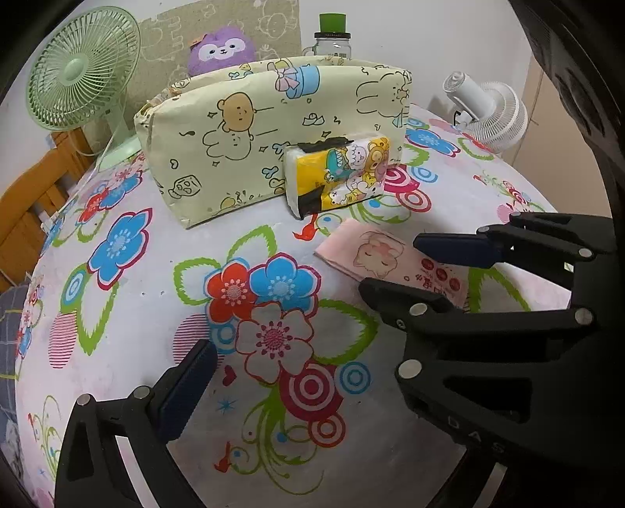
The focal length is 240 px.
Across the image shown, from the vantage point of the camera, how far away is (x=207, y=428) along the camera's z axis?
0.092 m

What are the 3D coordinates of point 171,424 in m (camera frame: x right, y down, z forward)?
(-0.051, 0.054, 0.062)

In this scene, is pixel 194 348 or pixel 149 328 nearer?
pixel 194 348

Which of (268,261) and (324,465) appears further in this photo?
(268,261)

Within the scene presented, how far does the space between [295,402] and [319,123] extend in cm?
16.4

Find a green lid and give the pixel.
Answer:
(333, 23)

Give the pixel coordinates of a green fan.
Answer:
(78,74)

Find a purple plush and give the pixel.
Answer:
[221, 50]

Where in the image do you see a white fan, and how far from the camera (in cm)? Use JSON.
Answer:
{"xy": [488, 108], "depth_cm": 43.8}

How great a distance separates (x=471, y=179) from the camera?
0.666 ft

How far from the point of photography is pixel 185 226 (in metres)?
0.164

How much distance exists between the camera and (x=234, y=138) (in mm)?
121

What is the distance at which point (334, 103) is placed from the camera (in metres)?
0.128

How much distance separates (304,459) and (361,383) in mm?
46

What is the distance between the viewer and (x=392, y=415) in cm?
9.5

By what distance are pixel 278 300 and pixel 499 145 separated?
29.56 inches

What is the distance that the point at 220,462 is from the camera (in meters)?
0.082

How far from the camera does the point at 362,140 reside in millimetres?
140

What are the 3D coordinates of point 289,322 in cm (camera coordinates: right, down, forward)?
(-1.4, 2.6, 12.4)

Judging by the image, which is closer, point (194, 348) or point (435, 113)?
point (194, 348)

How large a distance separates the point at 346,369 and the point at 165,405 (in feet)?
0.270
